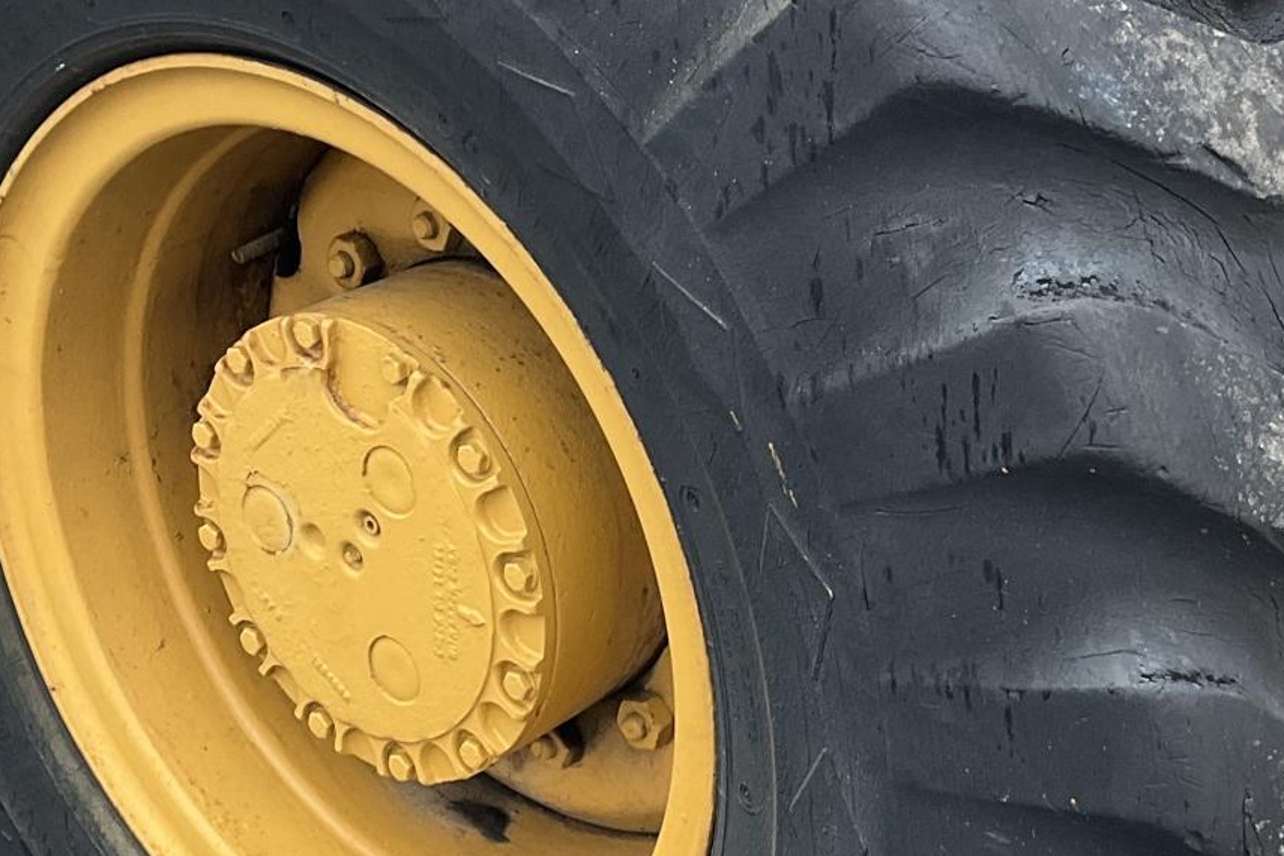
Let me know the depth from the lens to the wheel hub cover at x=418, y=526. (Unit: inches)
72.9in

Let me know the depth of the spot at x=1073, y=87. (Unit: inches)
59.4in

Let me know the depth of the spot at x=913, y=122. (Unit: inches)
59.6in

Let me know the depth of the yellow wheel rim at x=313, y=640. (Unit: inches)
76.3in

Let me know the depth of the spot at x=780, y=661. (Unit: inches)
63.3in

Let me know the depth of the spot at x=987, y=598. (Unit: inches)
60.5in

